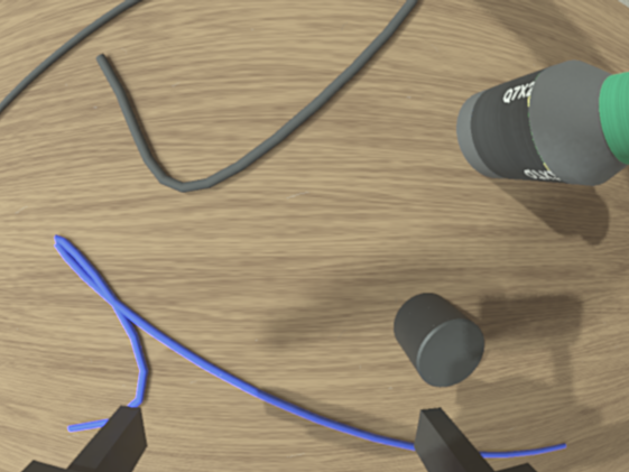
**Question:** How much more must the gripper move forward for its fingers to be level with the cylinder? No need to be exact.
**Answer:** 2 cm more.

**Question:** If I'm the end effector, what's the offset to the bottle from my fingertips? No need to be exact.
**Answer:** 9 cm to the right, 11 cm up and 3 cm back, relative to the hand.

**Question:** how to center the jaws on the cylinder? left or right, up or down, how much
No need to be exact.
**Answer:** Needs 7 cm to the right and 3 cm up to point at the cylinder.

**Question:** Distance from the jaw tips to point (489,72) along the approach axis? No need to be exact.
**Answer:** Point (489,72): 4 cm.

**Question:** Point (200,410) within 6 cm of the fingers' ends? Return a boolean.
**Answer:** False

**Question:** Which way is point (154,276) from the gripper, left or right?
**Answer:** Left, as far as I can tell.

